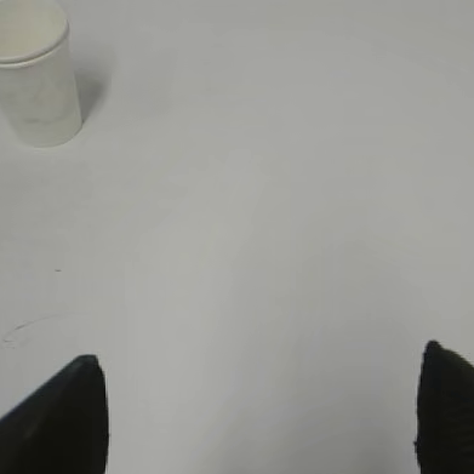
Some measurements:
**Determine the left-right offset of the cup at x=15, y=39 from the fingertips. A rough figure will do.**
18 centimetres left

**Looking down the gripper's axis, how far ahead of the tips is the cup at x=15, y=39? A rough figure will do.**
38 centimetres

